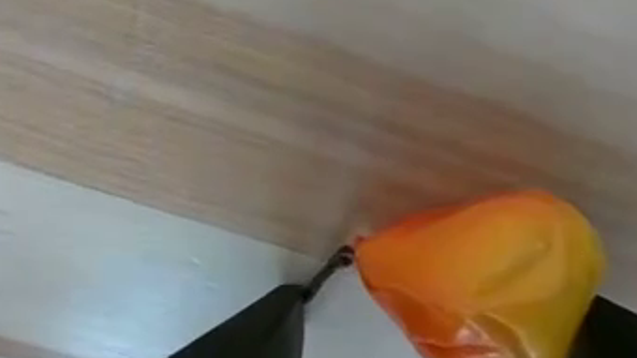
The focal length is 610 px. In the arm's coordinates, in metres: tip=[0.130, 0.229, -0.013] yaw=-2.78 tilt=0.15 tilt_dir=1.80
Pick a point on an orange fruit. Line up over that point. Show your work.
Orange fruit: at (486, 293)
Going straight down, the gripper lands at: (433, 307)
Error right in the picture ≈ 0.005 m
Error up in the picture ≈ 0.016 m
Picture right, in the arm's axes = (cos(yaw), sin(yaw)) = (cos(-2.78), sin(-2.78)) = (-0.935, -0.354)
Picture up, in the arm's axes = (-sin(yaw), cos(yaw)) = (0.354, -0.935)
Move = error right × picture right + error up × picture up = 0.005 × (-0.935, -0.354) + 0.016 × (0.354, -0.935) = (0.001, -0.017) m
Goal = tip + move = (0.130, 0.229) + (0.001, -0.017) = (0.131, 0.212) m
Distance to move = √(0.001² + (-0.017)²) = 0.017 m
Already lined up (within 0.02 m)? 0.017 < 0.02, so yes
